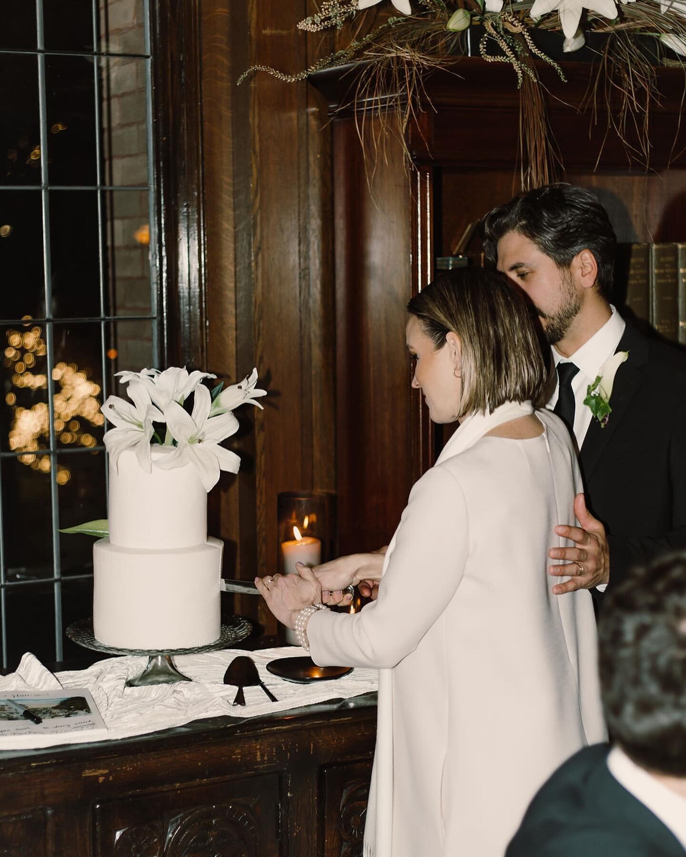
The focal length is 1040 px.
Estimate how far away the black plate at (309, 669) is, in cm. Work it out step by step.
Opposite edges: (266, 669), (352, 669)
Actual span parallel to the image plane ≈ 18.0 cm
Apparent span = 352 − 266 = 86 px
Depth = focal length × actual span / apparent span = 1040 × 18.0 / 86 = 217.7 cm
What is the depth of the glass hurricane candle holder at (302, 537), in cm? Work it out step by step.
Opposite edges: (293, 491), (293, 572)
Actual span parallel to the image plane ≈ 19.3 cm
Apparent span = 572 − 491 = 81 px
Depth = focal length × actual span / apparent span = 1040 × 19.3 / 81 = 247.8 cm
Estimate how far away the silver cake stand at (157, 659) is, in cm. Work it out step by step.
Opposite edges: (66, 635), (251, 632)
Actual span parallel to the image plane ≈ 37.3 cm
Apparent span = √((251 − 66)² + (635 − 632)²) = 185 px
Depth = focal length × actual span / apparent span = 1040 × 37.3 / 185 = 209.7 cm
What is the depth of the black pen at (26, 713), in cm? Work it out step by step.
Opposite edges: (5, 700), (41, 723)
Actual span parallel to the image plane ≈ 7.8 cm
Apparent span = √((41 − 5)² + (723 − 700)²) = 43 px
Depth = focal length × actual span / apparent span = 1040 × 7.8 / 43 = 188.7 cm
